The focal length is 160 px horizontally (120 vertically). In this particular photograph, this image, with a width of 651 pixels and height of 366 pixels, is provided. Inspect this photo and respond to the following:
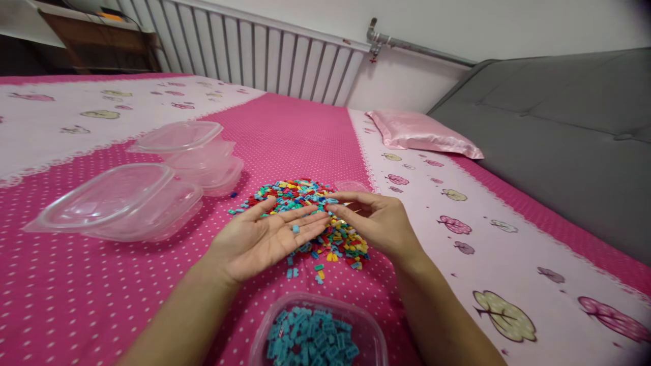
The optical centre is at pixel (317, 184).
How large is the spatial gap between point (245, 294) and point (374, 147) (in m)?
0.781

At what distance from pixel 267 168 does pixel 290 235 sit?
0.957 feet

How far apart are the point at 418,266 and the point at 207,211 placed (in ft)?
1.092

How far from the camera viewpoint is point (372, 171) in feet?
1.823

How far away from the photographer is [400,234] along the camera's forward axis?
0.160 meters

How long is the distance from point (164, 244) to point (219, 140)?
23.8 cm

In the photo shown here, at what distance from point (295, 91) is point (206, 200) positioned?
1.543 metres

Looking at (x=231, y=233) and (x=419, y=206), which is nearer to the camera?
(x=231, y=233)

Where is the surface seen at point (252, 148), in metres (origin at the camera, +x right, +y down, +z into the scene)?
(-0.207, -0.154, 0.514)

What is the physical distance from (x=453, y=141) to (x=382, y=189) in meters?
0.678

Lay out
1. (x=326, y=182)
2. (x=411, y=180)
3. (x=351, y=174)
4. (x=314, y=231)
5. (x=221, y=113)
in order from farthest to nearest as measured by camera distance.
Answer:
(x=221, y=113) > (x=411, y=180) > (x=351, y=174) > (x=326, y=182) > (x=314, y=231)

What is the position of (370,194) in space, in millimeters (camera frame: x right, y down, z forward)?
(62, 14, 188)

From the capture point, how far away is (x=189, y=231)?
259mm

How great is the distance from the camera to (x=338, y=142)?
28.37 inches

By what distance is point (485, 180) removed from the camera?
2.159 ft

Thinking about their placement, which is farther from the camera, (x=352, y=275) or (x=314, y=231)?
(x=352, y=275)

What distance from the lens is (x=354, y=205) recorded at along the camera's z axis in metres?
0.223

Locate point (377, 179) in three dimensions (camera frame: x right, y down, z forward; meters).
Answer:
(0.194, -0.023, 0.518)

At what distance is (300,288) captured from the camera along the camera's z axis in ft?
0.725

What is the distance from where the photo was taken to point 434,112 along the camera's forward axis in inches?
50.68

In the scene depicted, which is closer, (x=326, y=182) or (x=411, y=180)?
(x=326, y=182)

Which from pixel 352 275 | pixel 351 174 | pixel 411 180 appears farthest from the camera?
pixel 411 180

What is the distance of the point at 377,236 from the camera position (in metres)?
0.162
